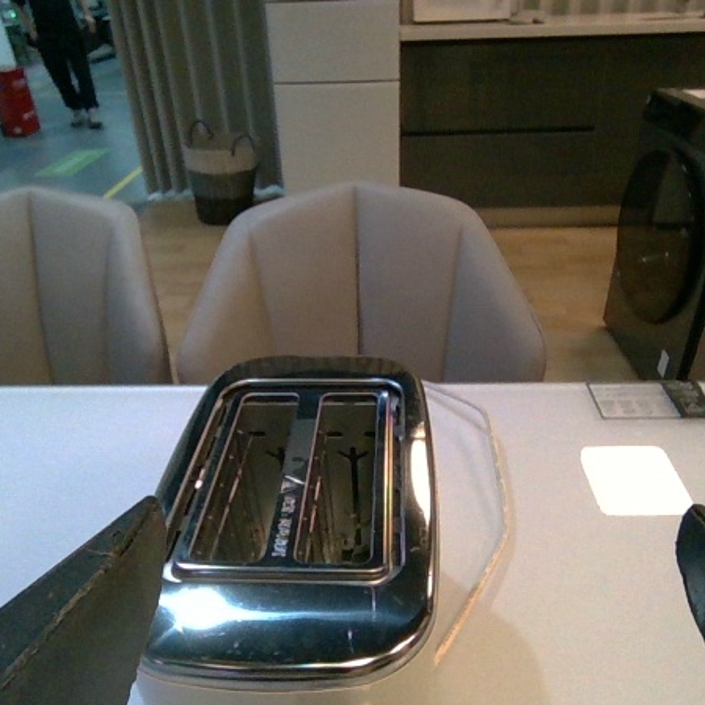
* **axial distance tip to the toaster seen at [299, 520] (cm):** 17.6
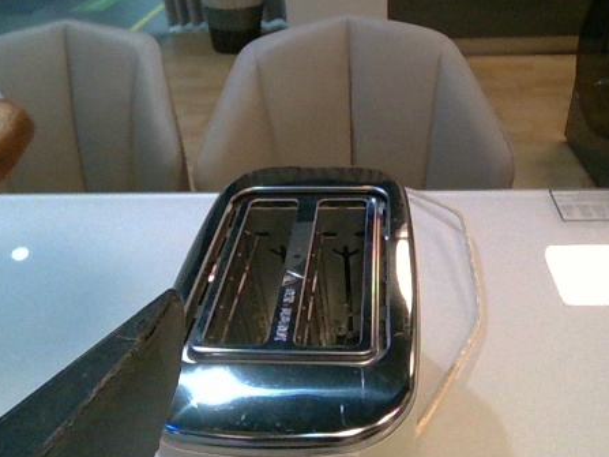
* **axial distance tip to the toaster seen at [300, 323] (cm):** 16.7
